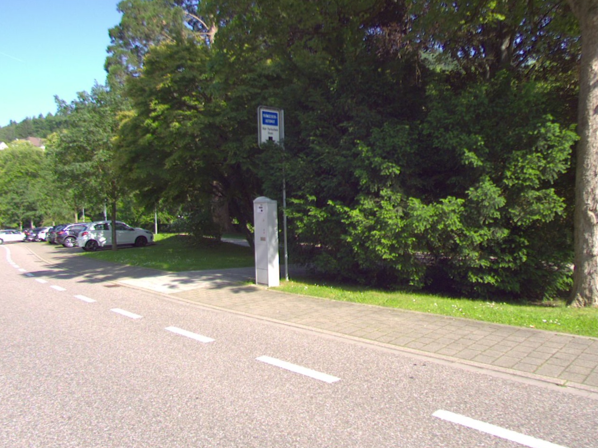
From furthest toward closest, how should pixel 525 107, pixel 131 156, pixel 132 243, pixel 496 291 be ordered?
pixel 132 243, pixel 131 156, pixel 496 291, pixel 525 107

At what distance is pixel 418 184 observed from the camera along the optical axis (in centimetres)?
861

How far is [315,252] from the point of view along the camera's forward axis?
10.9 m

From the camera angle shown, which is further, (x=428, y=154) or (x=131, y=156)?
(x=131, y=156)

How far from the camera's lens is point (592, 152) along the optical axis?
22.3 ft

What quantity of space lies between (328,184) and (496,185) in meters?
3.09

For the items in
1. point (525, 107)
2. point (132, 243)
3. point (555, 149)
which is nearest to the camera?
point (525, 107)

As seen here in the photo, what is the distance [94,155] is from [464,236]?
17.9m

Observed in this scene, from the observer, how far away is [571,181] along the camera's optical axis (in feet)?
24.3

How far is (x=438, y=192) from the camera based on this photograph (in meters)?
9.16

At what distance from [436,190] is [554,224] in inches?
83.6

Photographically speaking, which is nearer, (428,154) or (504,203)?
(504,203)

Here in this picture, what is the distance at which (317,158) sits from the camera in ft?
32.2

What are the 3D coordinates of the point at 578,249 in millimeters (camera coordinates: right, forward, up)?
(4295, 7082, -380)

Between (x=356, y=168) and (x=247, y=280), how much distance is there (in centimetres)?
402

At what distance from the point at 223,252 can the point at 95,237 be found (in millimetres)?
7696

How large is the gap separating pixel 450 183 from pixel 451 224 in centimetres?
209

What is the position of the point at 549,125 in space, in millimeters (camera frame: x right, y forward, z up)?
(3709, 6807, 1425)

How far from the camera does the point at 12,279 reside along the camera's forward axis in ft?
45.2

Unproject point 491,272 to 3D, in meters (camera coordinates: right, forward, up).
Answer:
(3.48, 8.42, -0.85)

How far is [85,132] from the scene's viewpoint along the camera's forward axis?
2016cm

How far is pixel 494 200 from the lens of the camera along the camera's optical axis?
713 centimetres
